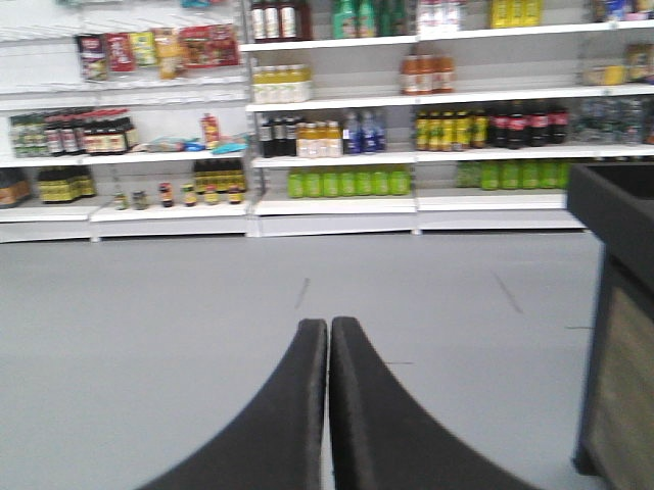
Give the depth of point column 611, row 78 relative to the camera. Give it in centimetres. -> Roughly 250.2 cm from the viewpoint.
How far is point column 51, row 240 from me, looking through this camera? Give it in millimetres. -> Approximately 2937 mm.
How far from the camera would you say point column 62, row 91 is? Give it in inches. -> Roughly 118.6 in from the viewpoint.
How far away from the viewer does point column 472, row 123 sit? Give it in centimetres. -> The camera is 267.6 cm from point column 472, row 123.
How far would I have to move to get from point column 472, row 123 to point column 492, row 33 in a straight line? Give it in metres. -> About 0.447 m.
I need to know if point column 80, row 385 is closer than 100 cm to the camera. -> no
